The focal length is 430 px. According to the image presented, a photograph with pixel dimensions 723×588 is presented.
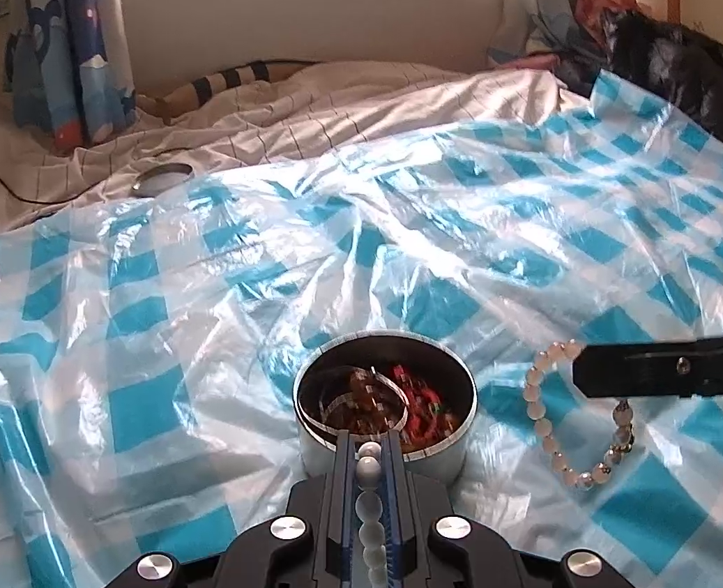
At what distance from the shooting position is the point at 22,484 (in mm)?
172

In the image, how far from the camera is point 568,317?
1.014 ft

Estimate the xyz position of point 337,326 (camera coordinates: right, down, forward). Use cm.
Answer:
(-1.8, 2.4, 32.4)

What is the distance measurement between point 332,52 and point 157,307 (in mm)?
941

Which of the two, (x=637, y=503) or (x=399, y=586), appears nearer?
(x=399, y=586)

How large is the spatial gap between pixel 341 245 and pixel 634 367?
0.321 meters

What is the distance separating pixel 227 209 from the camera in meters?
0.499

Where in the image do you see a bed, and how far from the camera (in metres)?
(294,112), 0.797 metres

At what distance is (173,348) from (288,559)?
0.807ft

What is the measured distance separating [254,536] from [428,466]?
13.2 cm

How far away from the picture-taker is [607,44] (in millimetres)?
786

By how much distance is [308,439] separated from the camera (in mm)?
199

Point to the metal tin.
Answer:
[450,450]

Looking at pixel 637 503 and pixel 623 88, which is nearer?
pixel 637 503

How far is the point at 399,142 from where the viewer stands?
62.5 centimetres

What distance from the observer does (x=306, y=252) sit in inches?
16.23

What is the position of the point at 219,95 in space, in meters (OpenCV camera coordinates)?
(-0.300, -0.432, 0.819)

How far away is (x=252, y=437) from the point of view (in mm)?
236

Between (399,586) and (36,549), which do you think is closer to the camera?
(399,586)
